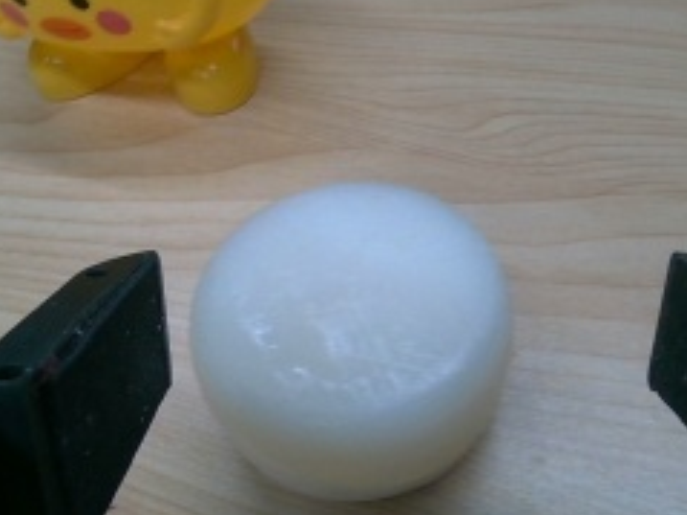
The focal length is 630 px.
**Question:** position of the ball wrt camera, x right, y down, z forward, units millimeters?
**Answer:** (-1, 14, 117)

